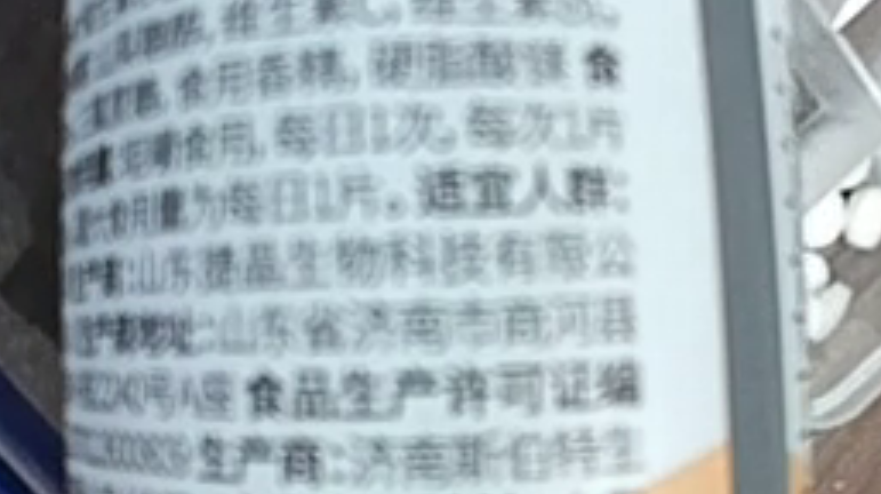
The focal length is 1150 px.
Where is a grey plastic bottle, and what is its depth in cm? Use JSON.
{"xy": [440, 464], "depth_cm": 5.2}
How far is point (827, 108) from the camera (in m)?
0.129
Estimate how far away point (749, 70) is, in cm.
6.4
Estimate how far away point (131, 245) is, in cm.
6.1
